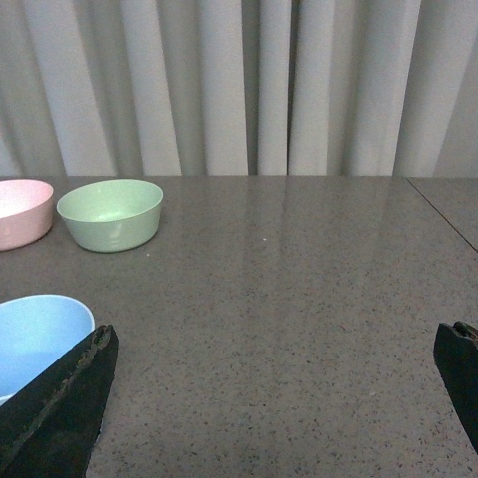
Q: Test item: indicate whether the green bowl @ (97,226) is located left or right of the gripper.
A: left
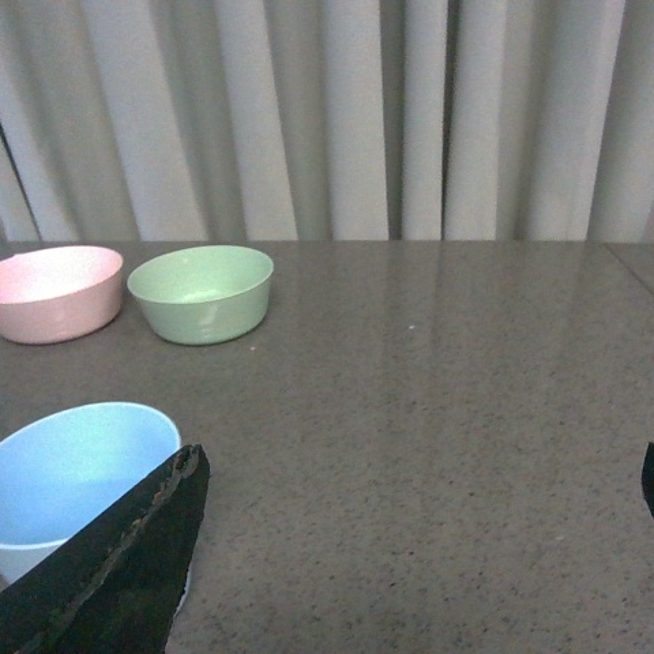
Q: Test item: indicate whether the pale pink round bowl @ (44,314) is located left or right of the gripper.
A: left
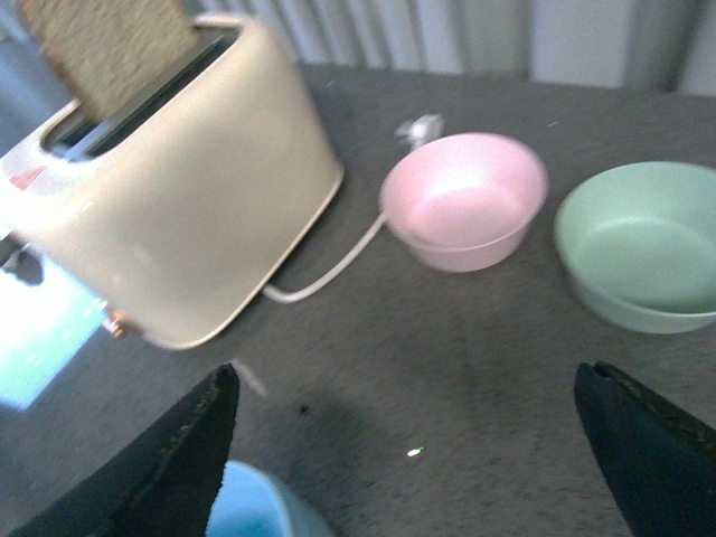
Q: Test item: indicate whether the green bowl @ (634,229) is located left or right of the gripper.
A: right
